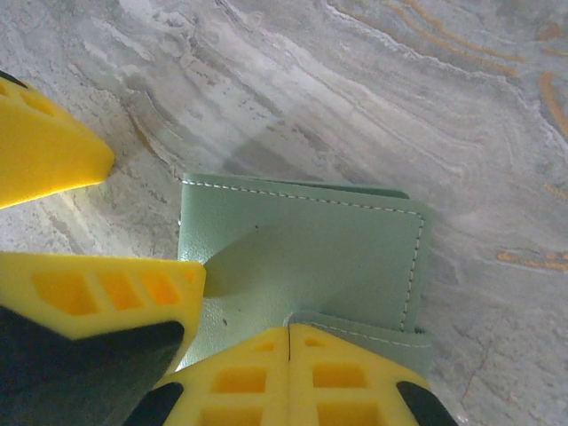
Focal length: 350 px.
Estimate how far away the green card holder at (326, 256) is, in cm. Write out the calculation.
True size ≈ 6.4 cm
Opposite edges: (207, 270), (423, 279)
Apparent size = √((423 − 207)² + (279 − 270)²) = 216 px
Distance from the camera = focal length × true size / apparent size = 350 × 6.4 / 216 = 10.4 cm
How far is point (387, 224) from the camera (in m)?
0.093
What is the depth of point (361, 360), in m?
0.072
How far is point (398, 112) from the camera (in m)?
0.104
